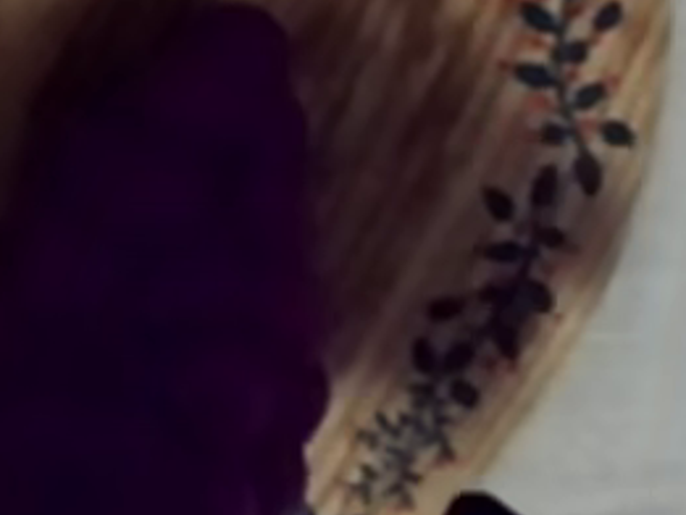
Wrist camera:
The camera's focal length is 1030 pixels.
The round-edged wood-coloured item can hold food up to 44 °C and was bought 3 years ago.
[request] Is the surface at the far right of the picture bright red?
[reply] No, it is a pale grey.
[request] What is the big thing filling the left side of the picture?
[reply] It is a dark purple object with a slightly bumpy right edge, too blurry to name for sure.
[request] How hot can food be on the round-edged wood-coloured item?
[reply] Up to 44 °C
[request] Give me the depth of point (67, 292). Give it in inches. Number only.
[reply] 5.6
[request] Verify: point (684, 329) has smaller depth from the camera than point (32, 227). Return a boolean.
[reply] False
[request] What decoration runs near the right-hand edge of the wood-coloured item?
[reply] A dark, leafy vine with small reddish touches runs along it.
